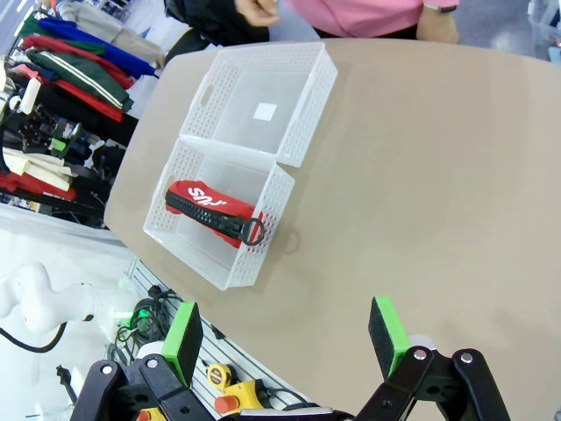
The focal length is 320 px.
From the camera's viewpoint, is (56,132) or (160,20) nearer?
(56,132)

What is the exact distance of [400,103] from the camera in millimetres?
443

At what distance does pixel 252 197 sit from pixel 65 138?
0.47 m

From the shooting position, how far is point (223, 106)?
2.229 ft

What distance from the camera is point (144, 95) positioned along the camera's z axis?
304.6cm

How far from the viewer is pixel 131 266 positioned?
1.03m

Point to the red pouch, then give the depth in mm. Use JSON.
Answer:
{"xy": [209, 209], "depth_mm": 484}

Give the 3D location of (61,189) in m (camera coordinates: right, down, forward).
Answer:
(-1.399, -0.164, 1.699)

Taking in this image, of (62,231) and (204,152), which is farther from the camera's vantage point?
(62,231)

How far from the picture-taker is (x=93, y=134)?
66.27 inches

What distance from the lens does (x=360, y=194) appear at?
0.45 m

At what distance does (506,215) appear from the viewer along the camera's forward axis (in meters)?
0.33

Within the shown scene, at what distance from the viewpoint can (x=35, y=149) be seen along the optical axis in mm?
531

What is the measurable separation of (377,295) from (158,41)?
416.1 centimetres

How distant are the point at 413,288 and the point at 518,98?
12.00 inches

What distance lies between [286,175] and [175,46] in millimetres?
2077

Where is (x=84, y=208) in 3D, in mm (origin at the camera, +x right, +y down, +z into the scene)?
(-1429, -53, 2022)

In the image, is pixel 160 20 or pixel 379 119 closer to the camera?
pixel 379 119
